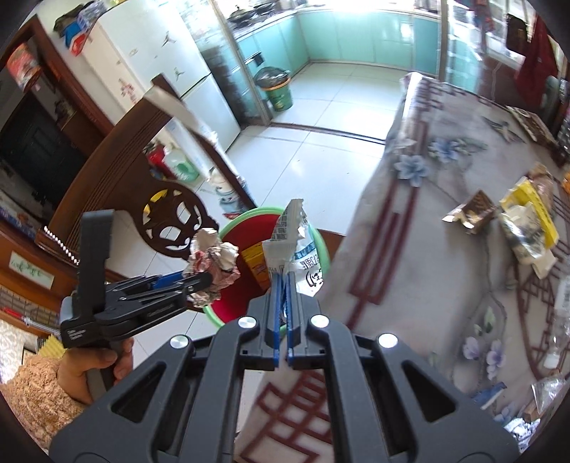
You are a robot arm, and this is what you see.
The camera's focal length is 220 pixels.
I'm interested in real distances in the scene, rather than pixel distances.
Measured point to point, the spot at (178, 378) and the spot at (359, 217) are 29 centimeters apart.
The vector from the spot at (140, 280) to the spot at (383, 274) has a length of 29 centimeters.
The camera is separated from the spot at (359, 217) by 30 centimeters.
In camera coordinates, the spot at (433, 234) has a depth of 24 centimeters.
The spot at (314, 315) and the spot at (383, 274) differ in depth, and the closer of them is the spot at (314, 315).
As for the spot at (178, 378) and the spot at (290, 188), the farther away is the spot at (290, 188).
The distance between the lens and the spot at (140, 280) is 21 centimeters.
distance from the spot at (290, 188) to the spot at (433, 234) is roughly 109 centimeters
